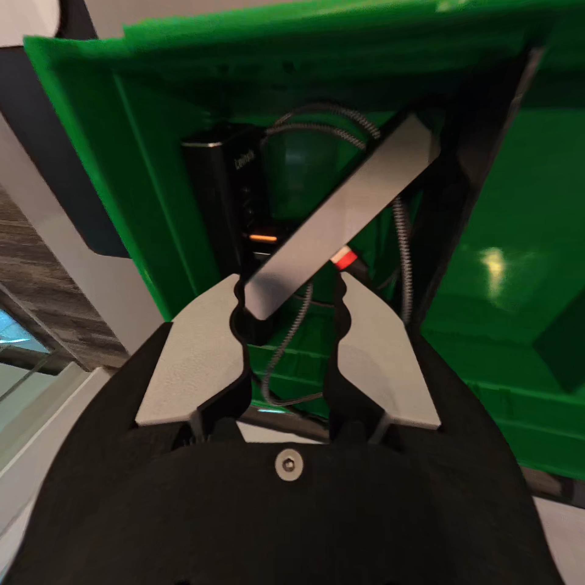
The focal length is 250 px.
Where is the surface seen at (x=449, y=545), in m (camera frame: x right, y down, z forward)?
(0.025, 0.041, 0.040)

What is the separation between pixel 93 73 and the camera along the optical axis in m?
0.087

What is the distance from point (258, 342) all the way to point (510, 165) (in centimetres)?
21.4

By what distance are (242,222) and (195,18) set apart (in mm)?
94

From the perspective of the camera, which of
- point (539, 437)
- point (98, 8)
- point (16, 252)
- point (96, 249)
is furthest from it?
point (16, 252)

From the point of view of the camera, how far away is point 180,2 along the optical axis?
5.24 inches

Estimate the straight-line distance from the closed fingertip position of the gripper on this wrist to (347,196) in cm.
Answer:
5.4

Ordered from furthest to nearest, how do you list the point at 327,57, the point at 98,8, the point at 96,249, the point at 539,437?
the point at 96,249 → the point at 539,437 → the point at 98,8 → the point at 327,57

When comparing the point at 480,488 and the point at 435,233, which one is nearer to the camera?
the point at 480,488

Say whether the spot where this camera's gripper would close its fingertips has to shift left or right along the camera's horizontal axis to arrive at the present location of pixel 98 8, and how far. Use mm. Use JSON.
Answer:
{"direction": "left", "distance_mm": 112}

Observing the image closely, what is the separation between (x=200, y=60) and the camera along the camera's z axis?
8.1cm

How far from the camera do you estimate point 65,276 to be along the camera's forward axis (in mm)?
1613

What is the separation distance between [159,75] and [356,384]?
136mm

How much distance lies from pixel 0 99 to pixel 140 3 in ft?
0.498

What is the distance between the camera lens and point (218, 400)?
6.5 cm

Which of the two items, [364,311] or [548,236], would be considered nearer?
[364,311]

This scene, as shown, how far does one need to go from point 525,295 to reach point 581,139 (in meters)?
0.109

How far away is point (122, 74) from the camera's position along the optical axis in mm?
94

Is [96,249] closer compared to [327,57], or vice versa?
[327,57]

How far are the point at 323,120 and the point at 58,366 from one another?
4.045 metres

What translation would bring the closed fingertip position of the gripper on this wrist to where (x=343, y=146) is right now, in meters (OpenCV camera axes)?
(0.034, -0.086, 0.014)

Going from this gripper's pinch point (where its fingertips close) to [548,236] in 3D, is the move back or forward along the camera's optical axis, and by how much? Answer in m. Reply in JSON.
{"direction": "forward", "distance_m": 0.020}

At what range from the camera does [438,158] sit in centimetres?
13.1

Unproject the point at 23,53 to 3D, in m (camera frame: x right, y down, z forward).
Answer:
(-0.182, -0.162, 0.166)

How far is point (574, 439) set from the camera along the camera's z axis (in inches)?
6.68

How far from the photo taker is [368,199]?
13.0 cm

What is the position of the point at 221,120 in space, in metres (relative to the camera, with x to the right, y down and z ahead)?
(-0.046, -0.110, 0.157)
